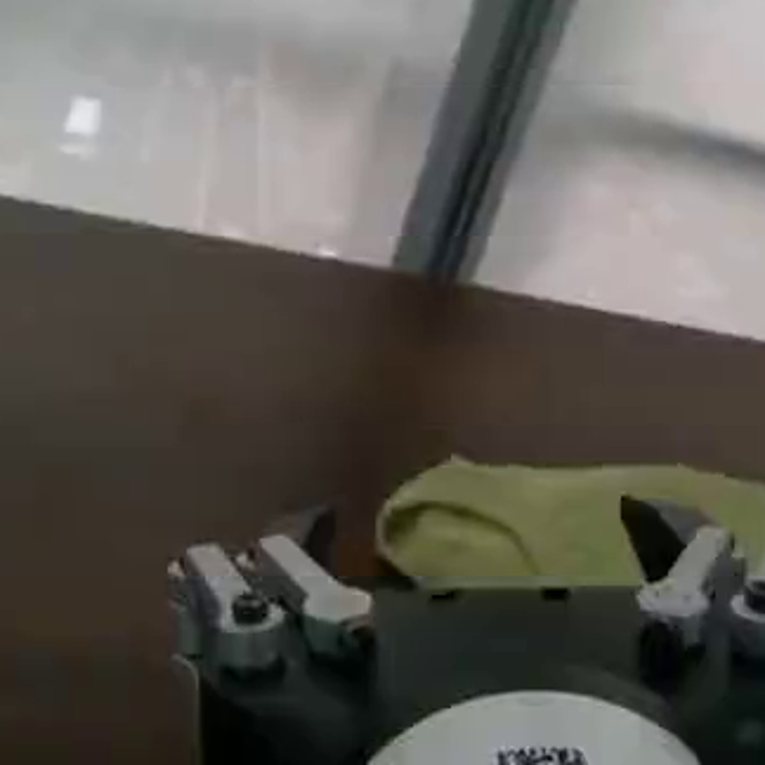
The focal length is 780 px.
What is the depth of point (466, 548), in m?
0.408
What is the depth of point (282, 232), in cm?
84.2
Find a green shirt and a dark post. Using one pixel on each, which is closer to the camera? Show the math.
Green shirt: pixel (570, 522), depth: about 43.1 cm
Dark post: pixel (487, 74), depth: about 79.9 cm
Compare the depths: 43.1 < 79.9
Answer: green shirt
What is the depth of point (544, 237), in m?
0.917
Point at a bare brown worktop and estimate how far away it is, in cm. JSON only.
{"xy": [3, 416], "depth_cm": 40.9}
